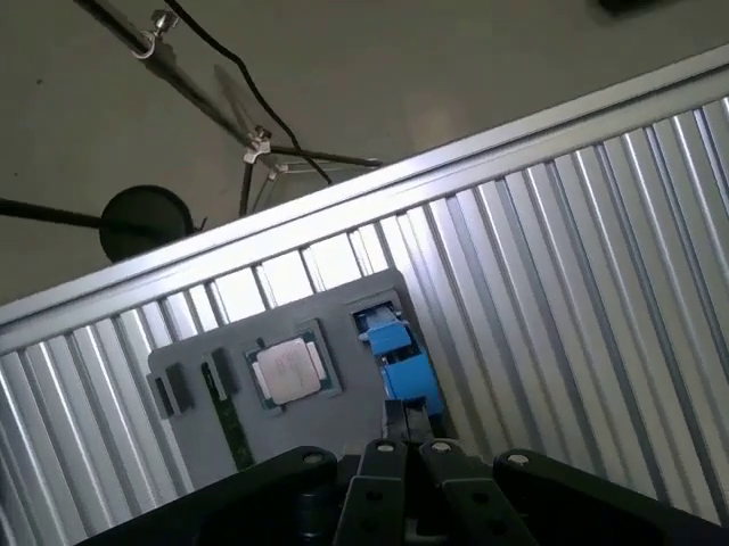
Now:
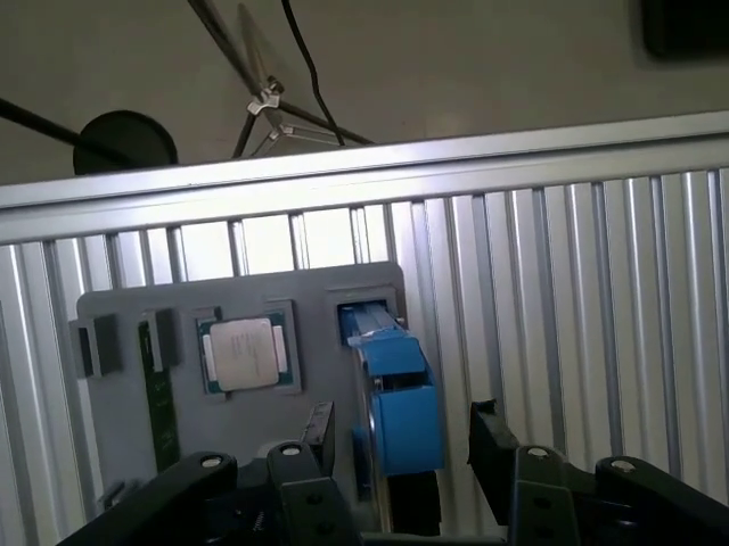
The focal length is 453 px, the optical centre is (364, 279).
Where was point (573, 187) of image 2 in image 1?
[530, 170]
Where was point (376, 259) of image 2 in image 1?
[378, 269]
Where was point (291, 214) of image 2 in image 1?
[300, 249]
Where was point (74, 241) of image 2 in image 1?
[134, 312]
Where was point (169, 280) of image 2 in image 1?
[215, 325]
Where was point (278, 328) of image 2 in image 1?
[311, 343]
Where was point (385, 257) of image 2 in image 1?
[385, 266]
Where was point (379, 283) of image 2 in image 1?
[384, 288]
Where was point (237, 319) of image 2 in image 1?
[276, 344]
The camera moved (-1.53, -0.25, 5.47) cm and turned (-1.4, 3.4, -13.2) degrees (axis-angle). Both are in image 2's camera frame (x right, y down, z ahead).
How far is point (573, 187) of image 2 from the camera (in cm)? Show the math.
Same point in image 1: (530, 170)
Lens distortion: small
Corrected for the turn = (530, 170) rotated by (1.4, -3.4, 13.2) degrees = (522, 198)
Disparity in x = 522 - 573 = -51 px
Pixels from centre = 522 - 364 = 158 px
Depth = (focal length · move right - pixels from centre · move ahead) / disparity = (453 · (-1.53) - 158 · 5.47) / (-51) = (-693.09 - 864.26) / (-51) = -1557.35 / (-51) = 30.5 cm
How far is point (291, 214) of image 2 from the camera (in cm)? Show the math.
Same point in image 1: (300, 249)
Lens distortion: small
Corrected for the turn = (300, 249) rotated by (1.4, -3.4, 13.2) degrees = (282, 221)
Disparity in x = 282 - 291 = -9 px, too small to triangulate
Depth by eye ≈ 29.5 cm
